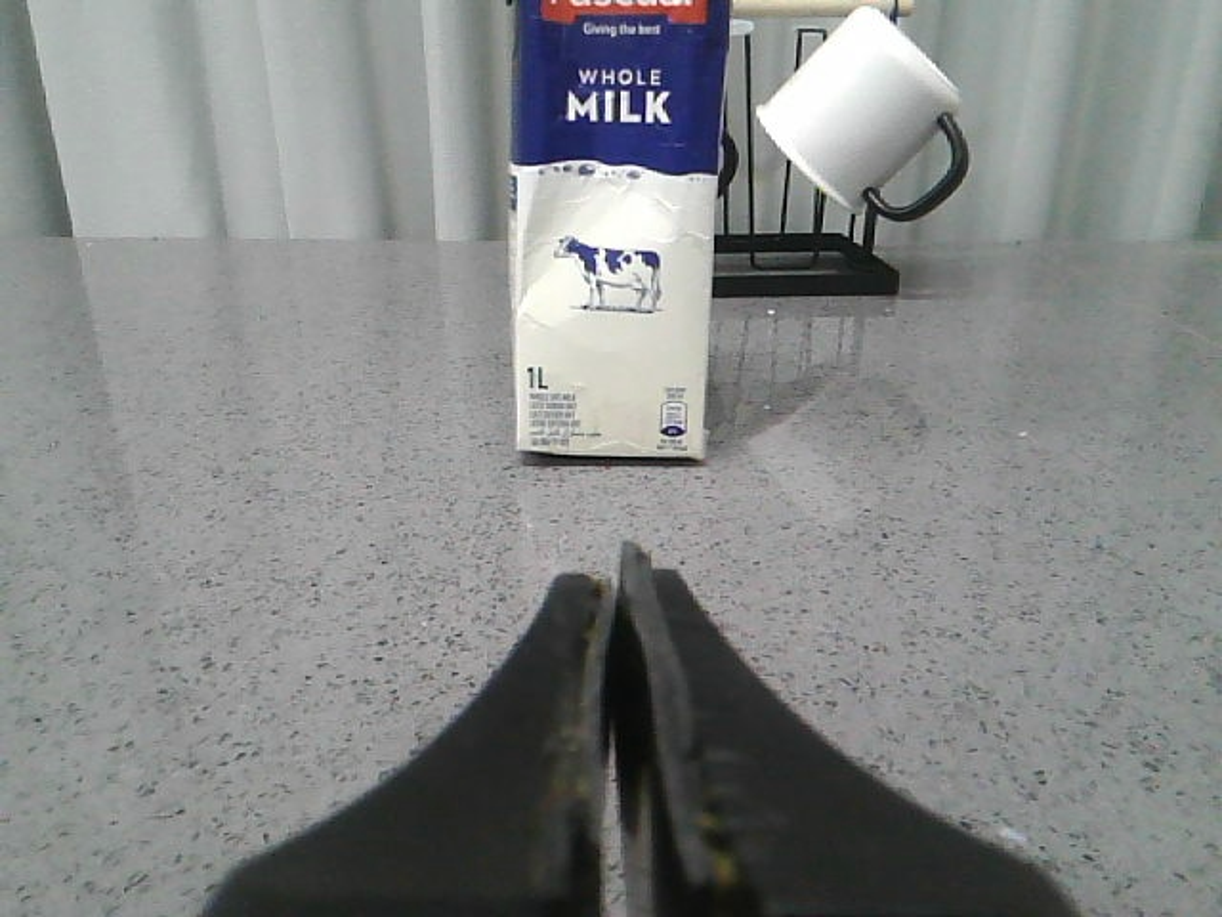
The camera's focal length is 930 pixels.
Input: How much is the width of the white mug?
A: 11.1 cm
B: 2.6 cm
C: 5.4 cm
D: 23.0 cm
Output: A
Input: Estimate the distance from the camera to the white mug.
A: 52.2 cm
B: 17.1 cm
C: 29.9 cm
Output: A
